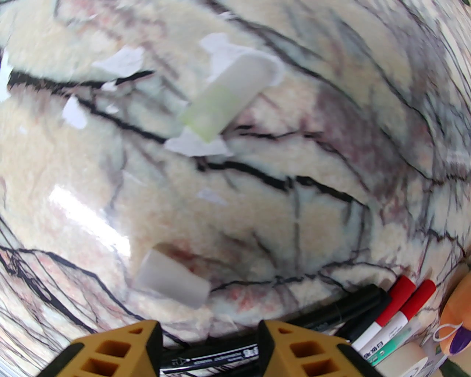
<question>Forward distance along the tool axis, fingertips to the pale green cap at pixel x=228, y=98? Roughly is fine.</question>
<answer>~4 centimeters</answer>
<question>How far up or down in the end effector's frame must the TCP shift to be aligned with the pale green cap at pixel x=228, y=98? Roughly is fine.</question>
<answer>up by 7 centimeters</answer>
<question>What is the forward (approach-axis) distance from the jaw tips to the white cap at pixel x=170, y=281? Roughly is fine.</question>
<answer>~2 centimeters</answer>
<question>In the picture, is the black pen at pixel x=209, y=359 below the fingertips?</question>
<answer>yep</answer>
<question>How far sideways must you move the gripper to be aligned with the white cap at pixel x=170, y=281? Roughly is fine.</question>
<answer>left by 2 centimeters</answer>
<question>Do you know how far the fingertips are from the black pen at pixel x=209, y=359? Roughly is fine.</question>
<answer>~5 centimeters</answer>
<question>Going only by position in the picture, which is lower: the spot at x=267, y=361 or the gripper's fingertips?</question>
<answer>the spot at x=267, y=361</answer>
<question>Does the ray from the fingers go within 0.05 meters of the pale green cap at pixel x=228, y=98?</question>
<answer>nope</answer>
